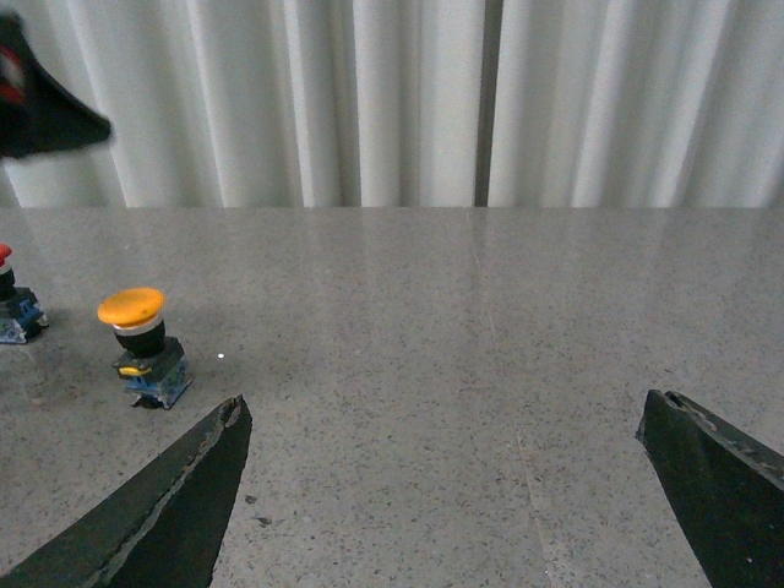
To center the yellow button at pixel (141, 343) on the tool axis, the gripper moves 6.5 inches left and 4.2 inches down.
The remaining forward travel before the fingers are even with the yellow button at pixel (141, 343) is 6.8 inches.
